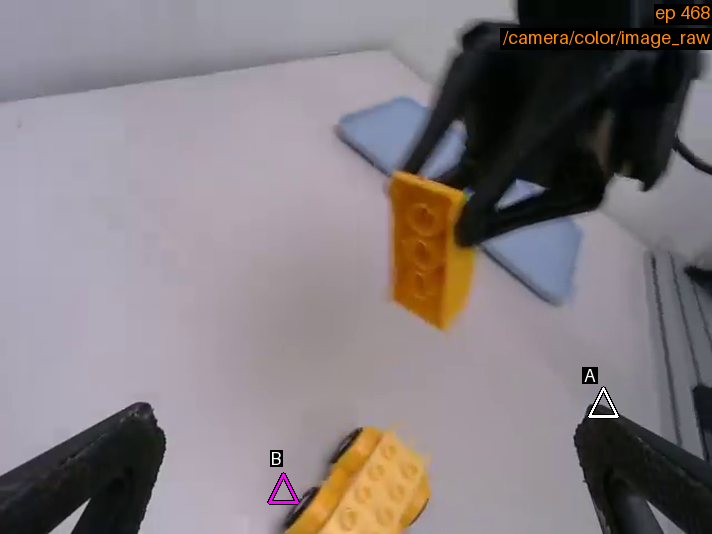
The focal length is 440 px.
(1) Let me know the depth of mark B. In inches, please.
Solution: 10.2
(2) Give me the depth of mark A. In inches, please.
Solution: 18.3
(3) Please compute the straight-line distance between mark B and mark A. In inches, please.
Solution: 14.6
